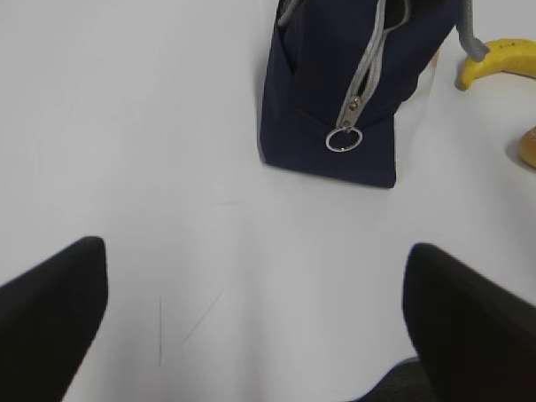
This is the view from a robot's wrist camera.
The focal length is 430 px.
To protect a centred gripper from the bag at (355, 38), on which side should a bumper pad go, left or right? right
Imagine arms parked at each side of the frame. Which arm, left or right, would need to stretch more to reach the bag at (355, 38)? left
